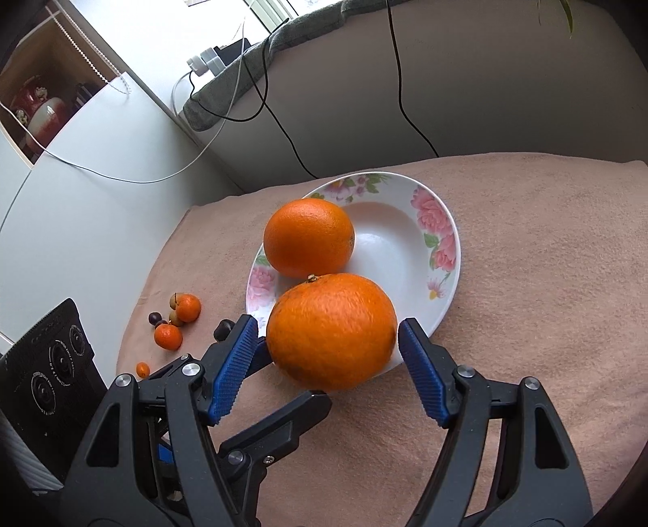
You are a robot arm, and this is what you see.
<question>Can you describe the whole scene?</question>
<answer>Two oranges are on a floral plate that rests on a pinkish-beige cloth, with several smaller fruits lying to the left. Black gripper jaws with blue pads reach in from the bottom of the picture. White furniture, loose cables and a bright window can be seen towards the top.</answer>
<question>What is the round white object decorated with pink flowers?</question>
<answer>It is a plate.</answer>
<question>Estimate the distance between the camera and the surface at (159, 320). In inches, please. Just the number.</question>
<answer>12.4</answer>
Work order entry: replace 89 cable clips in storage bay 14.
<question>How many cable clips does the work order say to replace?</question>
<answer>The work order says to replace 89 cable clips.</answer>
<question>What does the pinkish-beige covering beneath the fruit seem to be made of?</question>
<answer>It seems to be made of a soft, fleecy fabric.</answer>
